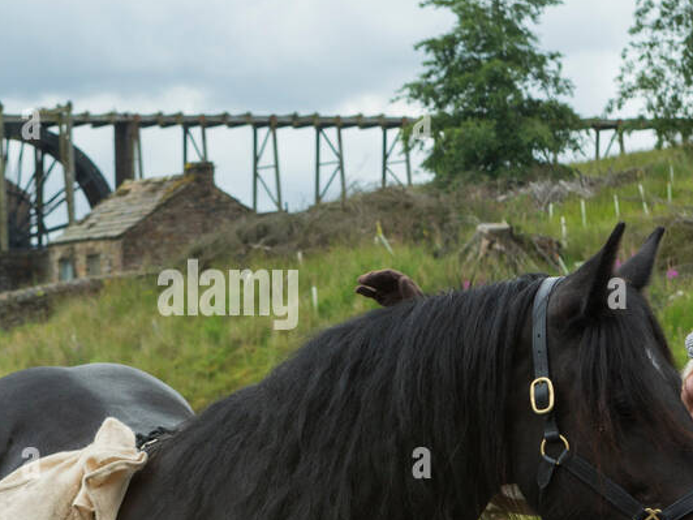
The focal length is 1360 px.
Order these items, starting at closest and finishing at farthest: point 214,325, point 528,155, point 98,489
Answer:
point 98,489 < point 214,325 < point 528,155

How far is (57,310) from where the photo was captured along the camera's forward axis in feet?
80.6

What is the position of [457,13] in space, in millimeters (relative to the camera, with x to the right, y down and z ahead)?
(1993, -4455, 25320)

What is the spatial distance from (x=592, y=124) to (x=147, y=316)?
1321 centimetres

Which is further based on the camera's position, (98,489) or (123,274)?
(123,274)

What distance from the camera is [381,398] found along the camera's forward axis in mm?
2607

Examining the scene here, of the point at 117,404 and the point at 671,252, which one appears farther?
the point at 671,252

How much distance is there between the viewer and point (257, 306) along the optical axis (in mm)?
18122

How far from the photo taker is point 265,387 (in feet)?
9.36

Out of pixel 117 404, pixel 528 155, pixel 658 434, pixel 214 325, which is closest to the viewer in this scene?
pixel 658 434

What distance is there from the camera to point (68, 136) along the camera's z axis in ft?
122

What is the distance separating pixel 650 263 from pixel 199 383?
14.0m

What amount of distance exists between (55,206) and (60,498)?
37.4m

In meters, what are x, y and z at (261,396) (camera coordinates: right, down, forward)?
(-0.18, 0.29, 2.86)

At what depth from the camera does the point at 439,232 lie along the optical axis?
19292 mm

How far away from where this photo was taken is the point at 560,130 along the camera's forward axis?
2548 centimetres

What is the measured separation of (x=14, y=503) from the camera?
312 cm

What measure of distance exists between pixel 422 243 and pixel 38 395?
15.0 meters

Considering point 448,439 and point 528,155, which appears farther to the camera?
point 528,155

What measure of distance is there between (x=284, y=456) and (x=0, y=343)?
71.3 feet

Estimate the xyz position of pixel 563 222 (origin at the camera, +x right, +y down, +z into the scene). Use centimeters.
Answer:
(270, -46, 1741)

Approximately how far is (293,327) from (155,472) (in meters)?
13.9

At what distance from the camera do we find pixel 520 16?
83.4 ft
